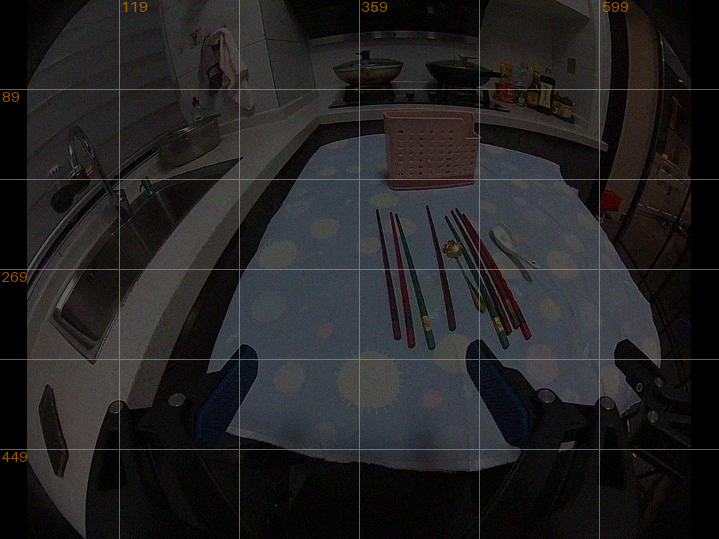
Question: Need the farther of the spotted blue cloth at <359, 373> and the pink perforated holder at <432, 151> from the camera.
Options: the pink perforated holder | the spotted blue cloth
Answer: the pink perforated holder

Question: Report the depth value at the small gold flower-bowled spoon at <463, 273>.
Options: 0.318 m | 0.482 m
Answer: 0.318 m

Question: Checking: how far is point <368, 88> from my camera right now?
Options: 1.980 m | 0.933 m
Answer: 0.933 m

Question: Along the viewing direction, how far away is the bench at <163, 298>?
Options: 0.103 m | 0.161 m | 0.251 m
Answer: 0.251 m

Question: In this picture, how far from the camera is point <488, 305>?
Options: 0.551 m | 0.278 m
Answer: 0.278 m

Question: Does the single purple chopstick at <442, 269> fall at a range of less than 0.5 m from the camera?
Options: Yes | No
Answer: Yes

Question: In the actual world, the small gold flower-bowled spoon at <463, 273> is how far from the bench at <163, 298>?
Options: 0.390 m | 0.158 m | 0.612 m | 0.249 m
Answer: 0.390 m

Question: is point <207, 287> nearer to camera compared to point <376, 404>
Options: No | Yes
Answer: No

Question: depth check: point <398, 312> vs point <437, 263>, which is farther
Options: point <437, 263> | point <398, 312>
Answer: point <437, 263>

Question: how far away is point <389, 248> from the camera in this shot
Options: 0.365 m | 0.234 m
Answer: 0.365 m

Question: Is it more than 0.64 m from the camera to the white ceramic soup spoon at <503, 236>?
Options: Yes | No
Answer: No

